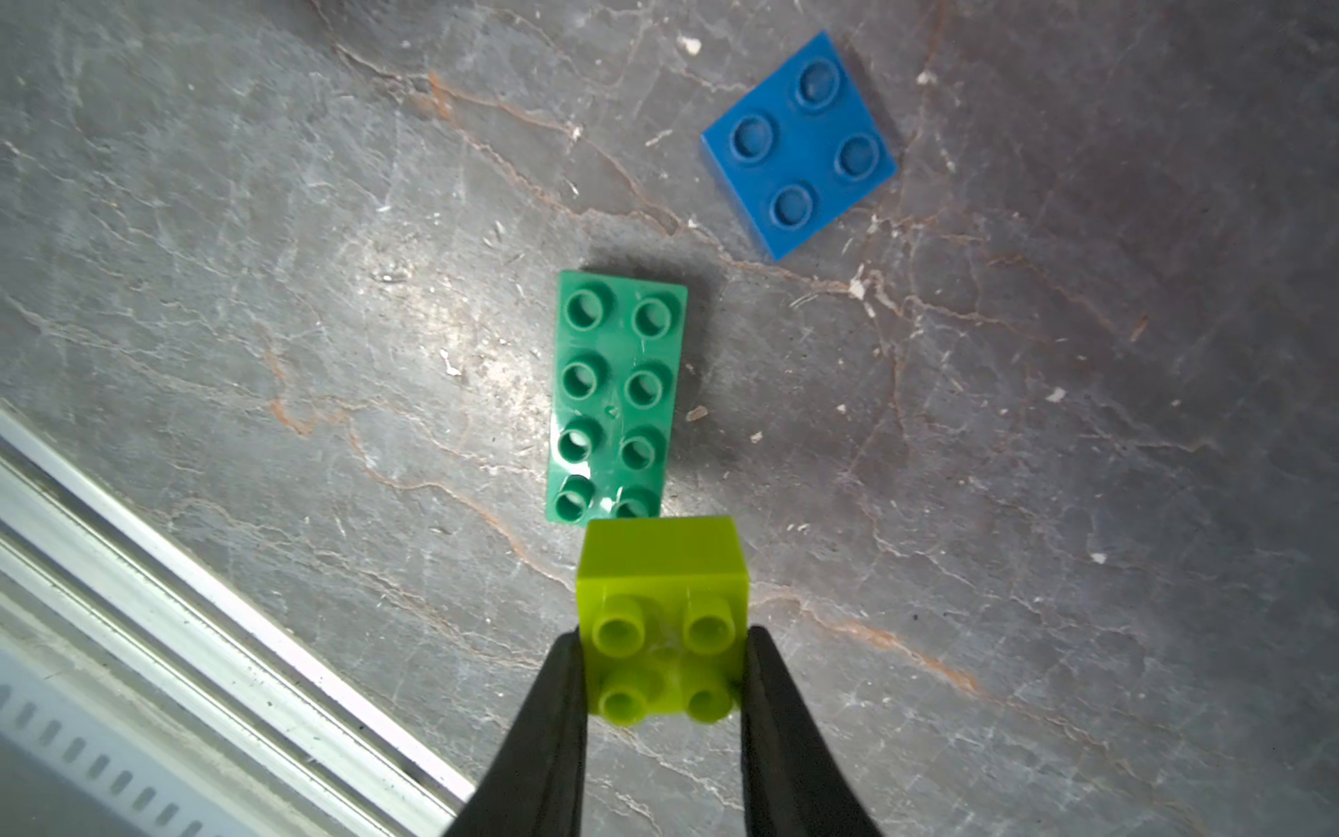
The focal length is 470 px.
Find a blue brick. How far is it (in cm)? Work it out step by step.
Position in the image: (797, 149)
Edges: (756, 87), (846, 209)
Apparent size = sqrt((846 - 756)^2 + (209 - 87)^2) = 152 px
Actual size: about 3.1 cm
Distance = focal length * actual size / apparent size = 470 * 3.1 / 152 = 9.6 cm
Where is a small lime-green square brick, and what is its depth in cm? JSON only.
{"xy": [662, 573], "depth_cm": 8.7}
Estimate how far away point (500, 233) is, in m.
0.130
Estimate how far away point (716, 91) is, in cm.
11.8
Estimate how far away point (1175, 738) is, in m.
0.159
